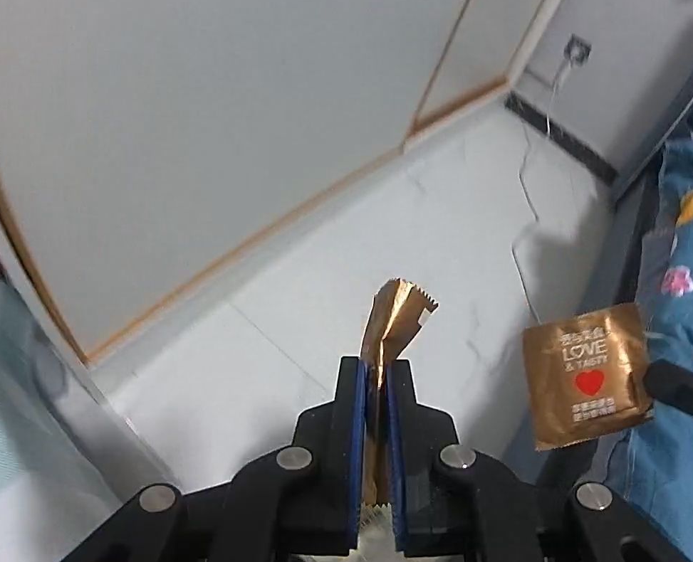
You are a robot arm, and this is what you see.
**Question:** Give me the depth of point (312, 102). (in cm)
**Answer:** 54.7 centimeters.

**Question:** Give me the depth of point (547, 351). (in cm)
**Answer:** 19.4 centimeters.

**Question:** Give me the depth of point (492, 184). (in cm)
**Answer:** 116.5 centimeters.

**Question:** Give me the depth of point (90, 422). (in cm)
**Answer:** 57.5 centimeters.

**Question:** Give me the depth of point (327, 118). (in cm)
**Answer:** 60.6 centimeters.

**Question:** Give me the depth of point (281, 501). (in cm)
**Answer:** 6.9 centimeters.

